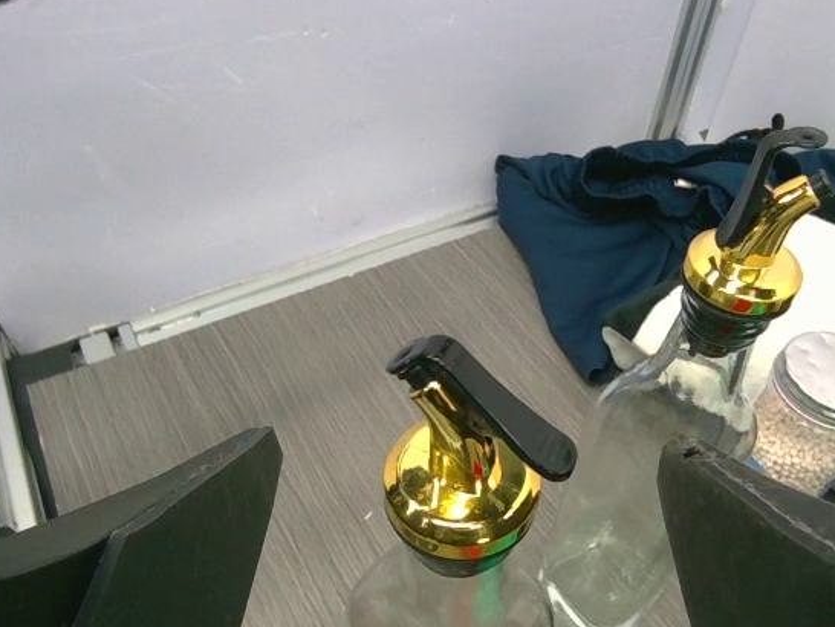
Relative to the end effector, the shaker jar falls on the right.
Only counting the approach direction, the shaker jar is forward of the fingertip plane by 11cm.
